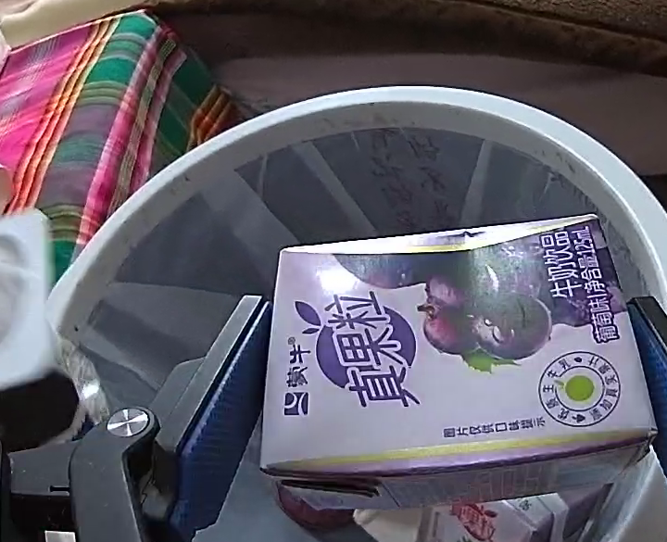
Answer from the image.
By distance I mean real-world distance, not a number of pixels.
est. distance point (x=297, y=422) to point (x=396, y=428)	0.7 inches
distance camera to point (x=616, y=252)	6.9 inches
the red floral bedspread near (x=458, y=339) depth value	not in frame
